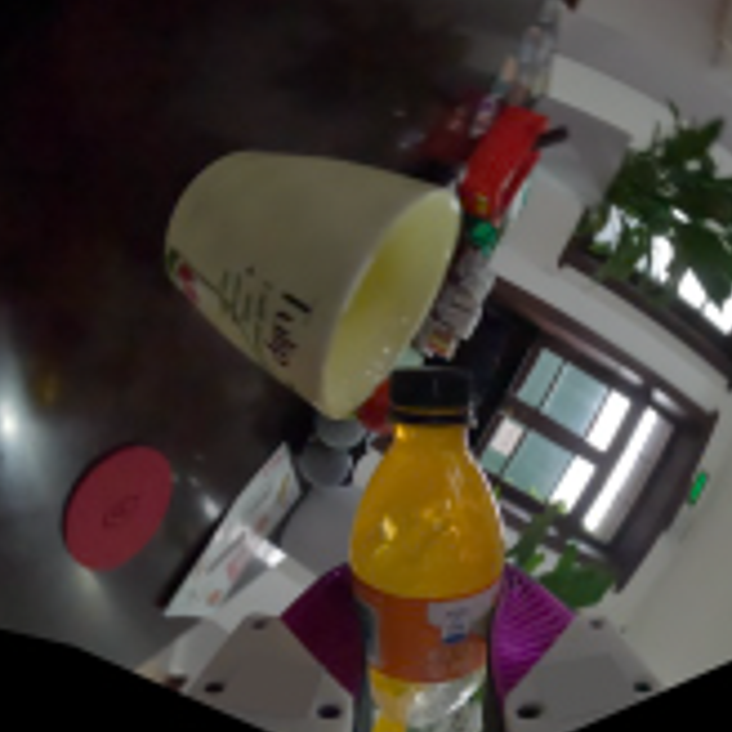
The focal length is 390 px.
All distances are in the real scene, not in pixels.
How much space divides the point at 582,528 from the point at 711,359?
2532 mm

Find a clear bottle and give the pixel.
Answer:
[426,569]

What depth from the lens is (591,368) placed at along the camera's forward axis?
388.7cm

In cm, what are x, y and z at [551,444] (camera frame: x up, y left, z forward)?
(-85.5, -206.0, 395.6)

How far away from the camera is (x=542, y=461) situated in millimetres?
3961

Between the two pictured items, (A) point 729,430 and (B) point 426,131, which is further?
(A) point 729,430

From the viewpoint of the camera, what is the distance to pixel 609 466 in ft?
12.164

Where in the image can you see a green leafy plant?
(707, 212)

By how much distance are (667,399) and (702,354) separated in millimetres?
716

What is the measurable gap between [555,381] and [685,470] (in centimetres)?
187.6

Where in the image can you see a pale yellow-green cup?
(314, 265)

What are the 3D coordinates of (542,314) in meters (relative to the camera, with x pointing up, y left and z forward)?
(0.582, -1.849, 3.833)

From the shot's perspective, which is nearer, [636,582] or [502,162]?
[502,162]

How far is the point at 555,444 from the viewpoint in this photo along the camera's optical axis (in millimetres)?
3934

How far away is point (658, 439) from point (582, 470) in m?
1.069

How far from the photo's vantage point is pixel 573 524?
3.736 m

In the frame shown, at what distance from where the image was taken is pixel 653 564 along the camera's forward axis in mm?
2986

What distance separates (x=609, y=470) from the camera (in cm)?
369.8

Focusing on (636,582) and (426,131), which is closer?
(426,131)

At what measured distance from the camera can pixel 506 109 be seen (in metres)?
0.486
